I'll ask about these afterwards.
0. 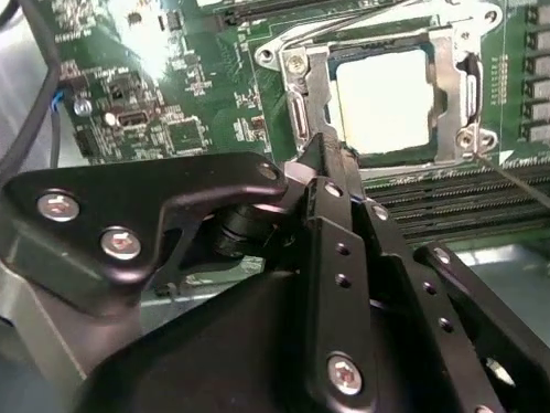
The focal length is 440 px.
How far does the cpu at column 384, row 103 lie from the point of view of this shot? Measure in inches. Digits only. 7.3
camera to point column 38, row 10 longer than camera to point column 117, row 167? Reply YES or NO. YES
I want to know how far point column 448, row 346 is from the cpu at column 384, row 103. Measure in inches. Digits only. 5.1
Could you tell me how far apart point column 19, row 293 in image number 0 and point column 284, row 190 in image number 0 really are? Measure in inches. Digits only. 2.4
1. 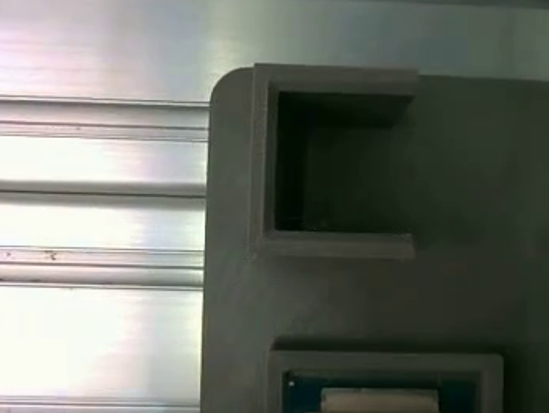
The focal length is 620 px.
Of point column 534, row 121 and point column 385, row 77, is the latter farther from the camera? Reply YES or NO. NO
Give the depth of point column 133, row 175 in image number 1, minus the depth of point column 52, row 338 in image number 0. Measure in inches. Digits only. 4.1
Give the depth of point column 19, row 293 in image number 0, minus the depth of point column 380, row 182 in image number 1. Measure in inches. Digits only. -3.5
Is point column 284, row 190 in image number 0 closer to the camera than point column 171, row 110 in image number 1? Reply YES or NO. YES
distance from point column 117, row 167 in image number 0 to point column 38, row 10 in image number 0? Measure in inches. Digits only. 5.4
